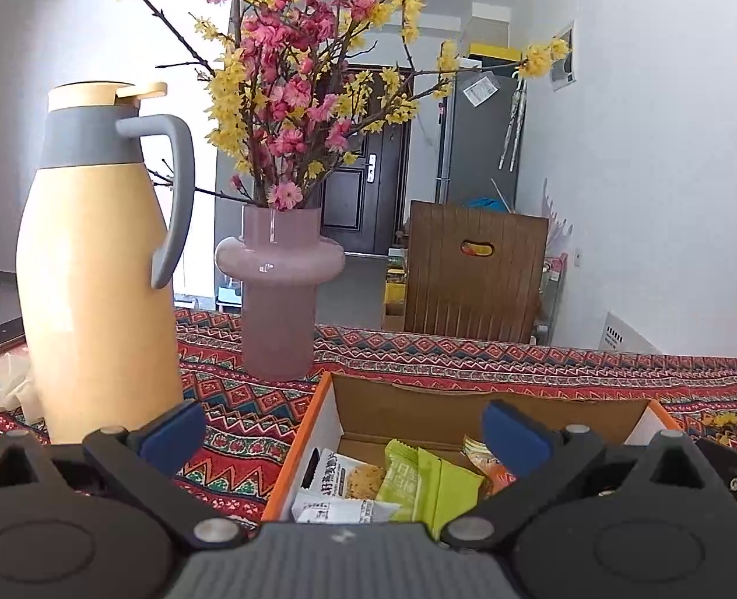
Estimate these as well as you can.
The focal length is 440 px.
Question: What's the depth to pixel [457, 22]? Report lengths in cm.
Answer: Looks like 368.1 centimeters.

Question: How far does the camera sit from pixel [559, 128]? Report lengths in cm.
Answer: I'd say 210.5 centimeters.

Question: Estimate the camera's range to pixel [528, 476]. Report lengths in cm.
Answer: Somewhere near 7.6 centimeters.

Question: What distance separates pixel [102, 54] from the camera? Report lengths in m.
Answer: 2.319 meters.

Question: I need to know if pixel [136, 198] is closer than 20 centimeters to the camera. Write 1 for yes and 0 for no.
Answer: 0

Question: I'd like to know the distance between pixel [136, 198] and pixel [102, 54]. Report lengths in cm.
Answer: 314.4 centimeters

